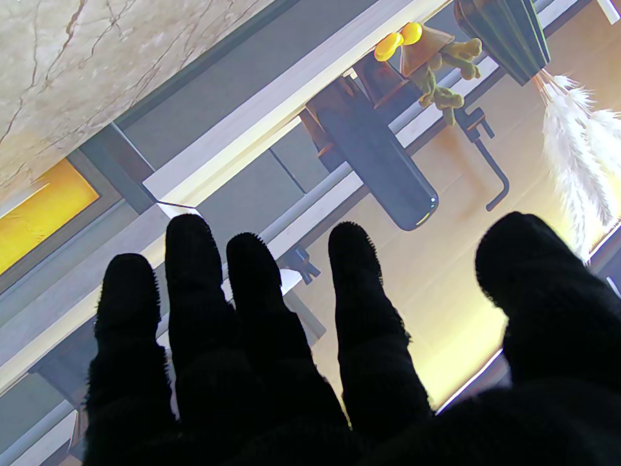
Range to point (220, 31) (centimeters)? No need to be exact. 44 cm
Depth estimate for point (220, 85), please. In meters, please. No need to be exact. 0.48 m
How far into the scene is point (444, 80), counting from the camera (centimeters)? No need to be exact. 54 cm
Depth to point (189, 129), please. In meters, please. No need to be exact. 0.47 m
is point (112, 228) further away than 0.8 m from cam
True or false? false
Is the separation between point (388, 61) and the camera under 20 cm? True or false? false
